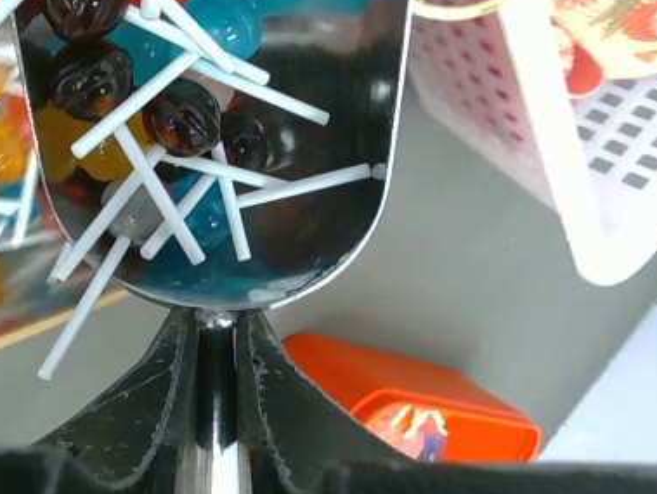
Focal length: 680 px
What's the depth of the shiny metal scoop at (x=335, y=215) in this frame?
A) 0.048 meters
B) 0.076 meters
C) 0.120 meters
C
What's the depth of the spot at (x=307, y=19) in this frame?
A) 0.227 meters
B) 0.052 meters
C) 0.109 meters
C
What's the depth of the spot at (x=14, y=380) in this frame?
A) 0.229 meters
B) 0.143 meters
A
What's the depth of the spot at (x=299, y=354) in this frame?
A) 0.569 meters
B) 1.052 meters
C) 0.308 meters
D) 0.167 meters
C
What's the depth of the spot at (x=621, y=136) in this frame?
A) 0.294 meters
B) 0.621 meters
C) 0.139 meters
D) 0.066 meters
A
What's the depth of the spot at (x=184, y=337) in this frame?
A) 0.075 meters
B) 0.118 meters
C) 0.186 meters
B
